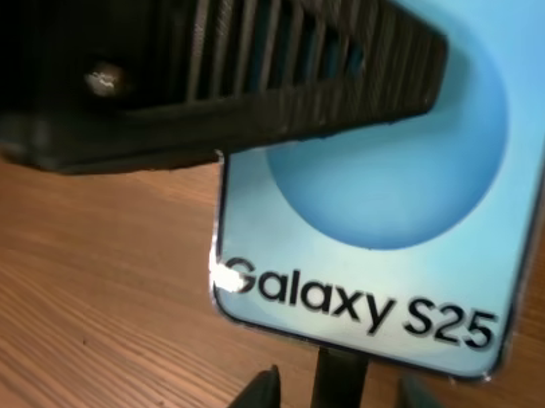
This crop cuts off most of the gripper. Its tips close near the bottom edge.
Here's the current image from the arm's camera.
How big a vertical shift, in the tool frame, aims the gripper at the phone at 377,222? 0.034m up relative to the gripper axis.
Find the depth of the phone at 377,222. Roughly 0.095m from the viewpoint.
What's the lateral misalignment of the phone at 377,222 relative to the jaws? About 0.009m to the right, I think.
